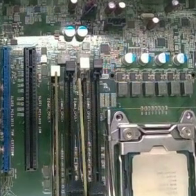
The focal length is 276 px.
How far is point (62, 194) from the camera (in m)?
0.203
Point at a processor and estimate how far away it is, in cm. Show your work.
Position in the image: (159, 178)
Edges: (131, 179), (188, 179)
Apparent size = 188 - 131 = 57 px
Real size: about 4.4 cm
Depth = focal length * real size / apparent size = 276 * 4.4 / 57 = 21.3 cm
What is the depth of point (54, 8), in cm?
21.5
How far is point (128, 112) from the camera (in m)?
0.213
